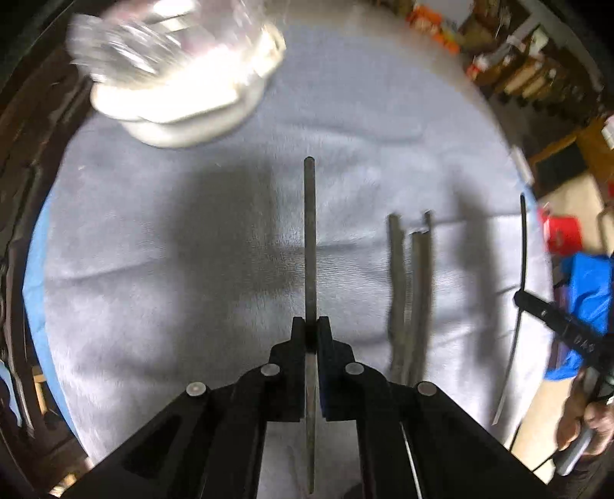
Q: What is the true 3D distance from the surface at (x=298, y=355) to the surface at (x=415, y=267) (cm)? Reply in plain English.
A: The segment joining the surface at (x=298, y=355) and the surface at (x=415, y=267) has a length of 16.6cm.
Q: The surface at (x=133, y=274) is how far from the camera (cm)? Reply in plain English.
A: As far as I can tell, the surface at (x=133, y=274) is 15.7cm from the camera.
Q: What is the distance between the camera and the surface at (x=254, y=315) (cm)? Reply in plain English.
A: The z-distance from the camera to the surface at (x=254, y=315) is 17.5cm.
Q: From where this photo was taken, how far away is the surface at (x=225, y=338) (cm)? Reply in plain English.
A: In this image, the depth of the surface at (x=225, y=338) is roughly 16.7cm.
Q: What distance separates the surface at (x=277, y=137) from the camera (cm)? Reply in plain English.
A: The camera is separated from the surface at (x=277, y=137) by 20.6cm.
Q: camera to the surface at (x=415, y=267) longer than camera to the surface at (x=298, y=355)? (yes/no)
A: Yes
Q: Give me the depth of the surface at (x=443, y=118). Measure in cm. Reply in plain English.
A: The distance between the camera and the surface at (x=443, y=118) comes out to 28.3cm.
